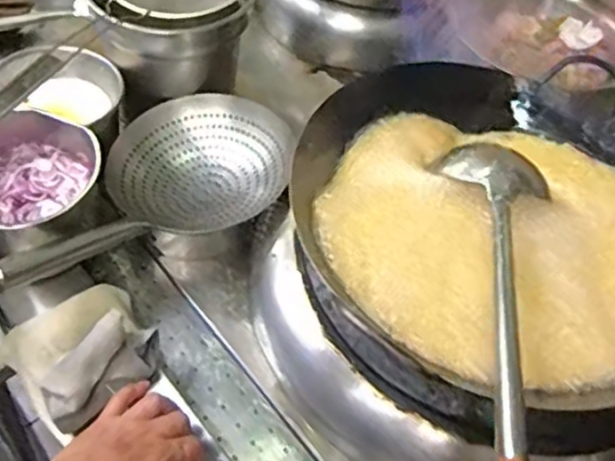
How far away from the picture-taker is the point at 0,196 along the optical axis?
2.538 ft

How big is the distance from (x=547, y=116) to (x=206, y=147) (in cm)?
44.3

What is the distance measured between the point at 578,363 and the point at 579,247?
14.0 cm

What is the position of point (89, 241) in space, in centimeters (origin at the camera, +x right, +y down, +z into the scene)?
(-23.9, 1.1, 73.5)

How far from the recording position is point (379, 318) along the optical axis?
66.5 cm

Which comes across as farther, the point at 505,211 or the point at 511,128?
the point at 511,128

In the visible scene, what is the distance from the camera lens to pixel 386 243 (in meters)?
0.71

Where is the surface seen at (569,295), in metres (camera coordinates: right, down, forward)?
(0.258, 0.063, 0.706)

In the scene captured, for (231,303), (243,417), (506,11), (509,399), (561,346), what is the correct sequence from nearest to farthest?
(509,399)
(561,346)
(243,417)
(231,303)
(506,11)

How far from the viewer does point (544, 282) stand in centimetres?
71.0

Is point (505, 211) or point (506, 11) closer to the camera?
point (505, 211)

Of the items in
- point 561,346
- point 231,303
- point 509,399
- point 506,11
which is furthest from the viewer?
point 506,11

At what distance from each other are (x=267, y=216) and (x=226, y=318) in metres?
0.13

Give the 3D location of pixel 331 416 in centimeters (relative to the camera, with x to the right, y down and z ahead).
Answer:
(2.6, 20.6, 78.3)

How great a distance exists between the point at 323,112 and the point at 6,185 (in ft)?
1.25

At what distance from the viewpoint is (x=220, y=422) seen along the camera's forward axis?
75.1cm

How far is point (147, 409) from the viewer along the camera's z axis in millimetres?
626

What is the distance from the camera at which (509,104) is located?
0.89 metres

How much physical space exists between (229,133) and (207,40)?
12.8 centimetres

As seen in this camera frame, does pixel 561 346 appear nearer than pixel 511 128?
Yes

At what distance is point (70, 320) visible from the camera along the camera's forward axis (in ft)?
2.44

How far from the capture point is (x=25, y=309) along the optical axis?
779 millimetres

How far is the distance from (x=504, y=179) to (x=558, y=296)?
0.435 ft
